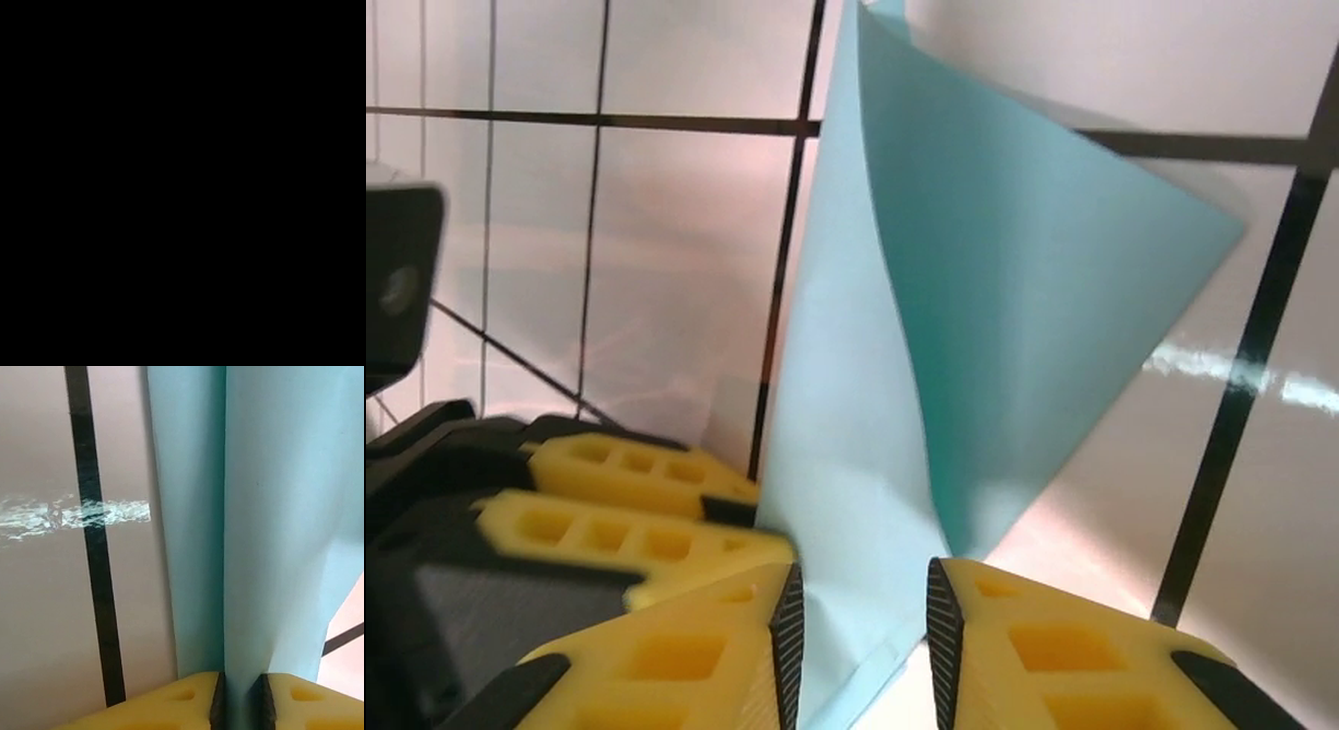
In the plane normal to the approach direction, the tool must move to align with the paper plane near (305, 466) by 1.4cm to the right and 4.2cm up.
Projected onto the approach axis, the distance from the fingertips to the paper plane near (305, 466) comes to 2.6cm.
